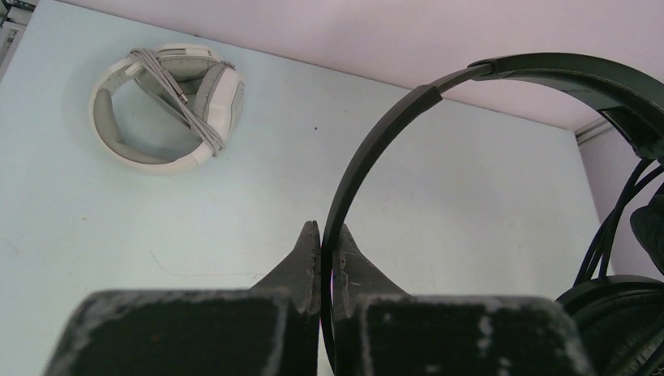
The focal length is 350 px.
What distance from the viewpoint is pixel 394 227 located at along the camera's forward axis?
1.929 ft

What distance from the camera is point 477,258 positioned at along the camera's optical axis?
62.0 cm

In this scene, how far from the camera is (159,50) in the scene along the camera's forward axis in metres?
0.466

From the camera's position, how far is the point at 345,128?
630mm

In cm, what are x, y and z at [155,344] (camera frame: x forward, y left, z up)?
(3.1, 1.6, -1.4)

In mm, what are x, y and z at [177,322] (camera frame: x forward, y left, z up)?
(33, 14, -13)

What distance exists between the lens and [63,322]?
400 mm

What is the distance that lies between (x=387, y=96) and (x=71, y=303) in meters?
0.595

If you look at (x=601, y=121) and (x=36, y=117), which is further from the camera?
(x=601, y=121)

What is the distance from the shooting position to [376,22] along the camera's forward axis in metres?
0.572

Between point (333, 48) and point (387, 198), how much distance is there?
0.938ft

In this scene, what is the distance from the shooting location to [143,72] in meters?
0.470

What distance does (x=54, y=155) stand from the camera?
46.1 cm

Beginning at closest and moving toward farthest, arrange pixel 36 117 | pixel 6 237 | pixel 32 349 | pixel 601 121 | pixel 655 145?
pixel 655 145
pixel 32 349
pixel 6 237
pixel 36 117
pixel 601 121

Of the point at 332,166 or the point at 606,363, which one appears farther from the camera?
the point at 332,166

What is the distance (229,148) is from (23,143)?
0.259 metres

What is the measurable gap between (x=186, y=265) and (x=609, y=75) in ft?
1.560

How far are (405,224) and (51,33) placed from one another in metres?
0.625

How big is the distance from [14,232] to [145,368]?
1.750 feet

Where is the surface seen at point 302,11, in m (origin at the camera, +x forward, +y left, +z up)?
(0.558, 0.048, 0.283)

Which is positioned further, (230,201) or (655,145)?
(230,201)

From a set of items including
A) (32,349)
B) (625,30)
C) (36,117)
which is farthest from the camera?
(625,30)

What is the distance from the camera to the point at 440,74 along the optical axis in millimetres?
680
